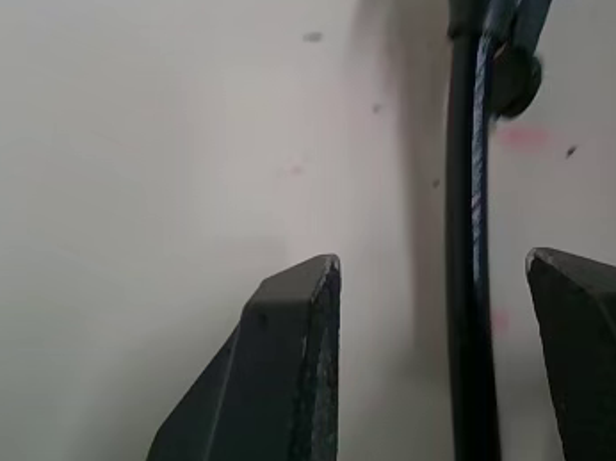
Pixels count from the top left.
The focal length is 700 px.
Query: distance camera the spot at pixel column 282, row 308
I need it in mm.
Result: 77
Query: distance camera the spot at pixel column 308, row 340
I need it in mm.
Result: 73
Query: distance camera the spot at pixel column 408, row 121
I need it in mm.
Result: 128
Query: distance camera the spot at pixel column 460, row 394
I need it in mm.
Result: 105
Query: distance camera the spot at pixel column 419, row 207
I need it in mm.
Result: 121
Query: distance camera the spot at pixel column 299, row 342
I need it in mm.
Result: 73
